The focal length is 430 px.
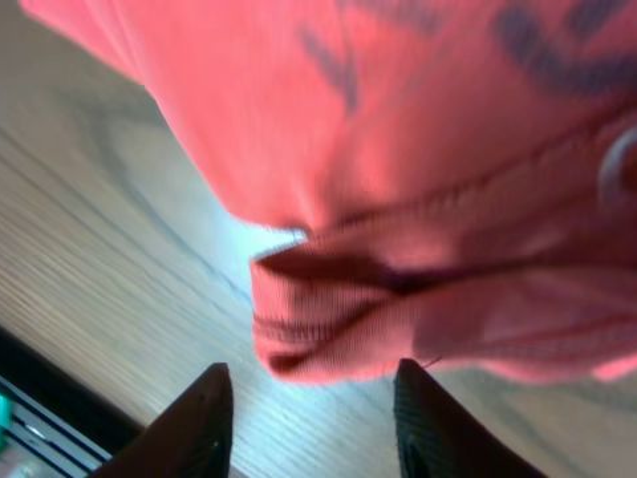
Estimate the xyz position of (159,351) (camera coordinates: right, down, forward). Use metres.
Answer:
(-0.081, 0.057, 0.218)

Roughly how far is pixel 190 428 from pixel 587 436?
0.521 ft

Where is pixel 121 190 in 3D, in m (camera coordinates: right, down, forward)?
(-0.086, -0.021, 0.186)

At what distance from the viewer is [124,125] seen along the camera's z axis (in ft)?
0.567

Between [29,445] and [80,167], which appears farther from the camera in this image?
[29,445]

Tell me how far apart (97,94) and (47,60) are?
0.087 feet

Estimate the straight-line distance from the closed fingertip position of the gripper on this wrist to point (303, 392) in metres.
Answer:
0.108

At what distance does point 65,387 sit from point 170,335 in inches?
3.82

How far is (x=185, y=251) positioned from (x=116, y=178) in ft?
0.142

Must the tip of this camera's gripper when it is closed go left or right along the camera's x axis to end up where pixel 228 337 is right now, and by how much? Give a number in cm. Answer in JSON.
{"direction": "left", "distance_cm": 4.0}

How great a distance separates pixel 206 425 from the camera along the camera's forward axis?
0.236 ft

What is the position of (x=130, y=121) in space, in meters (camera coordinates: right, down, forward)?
(-0.076, -0.047, 0.171)

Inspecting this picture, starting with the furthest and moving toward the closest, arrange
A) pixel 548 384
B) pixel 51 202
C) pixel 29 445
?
pixel 29 445 → pixel 51 202 → pixel 548 384

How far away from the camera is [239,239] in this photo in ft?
0.578

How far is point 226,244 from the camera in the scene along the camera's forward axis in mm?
180

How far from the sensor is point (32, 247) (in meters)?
0.219

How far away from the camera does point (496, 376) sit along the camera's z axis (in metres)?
0.163

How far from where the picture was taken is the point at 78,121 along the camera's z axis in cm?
17.9

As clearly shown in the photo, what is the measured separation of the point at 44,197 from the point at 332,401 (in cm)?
16.6

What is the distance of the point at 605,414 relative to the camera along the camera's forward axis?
0.508 ft

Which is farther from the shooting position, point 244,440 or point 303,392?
point 244,440

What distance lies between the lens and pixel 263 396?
206 millimetres

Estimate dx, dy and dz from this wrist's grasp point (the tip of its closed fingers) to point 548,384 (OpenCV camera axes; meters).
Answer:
(0.086, 0.018, 0.062)

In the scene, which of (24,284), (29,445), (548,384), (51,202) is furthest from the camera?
(29,445)

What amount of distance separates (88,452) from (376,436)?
170mm

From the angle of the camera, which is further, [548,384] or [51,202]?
[51,202]

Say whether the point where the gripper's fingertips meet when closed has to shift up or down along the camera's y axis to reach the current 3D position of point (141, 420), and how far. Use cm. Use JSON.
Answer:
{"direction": "down", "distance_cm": 7.0}
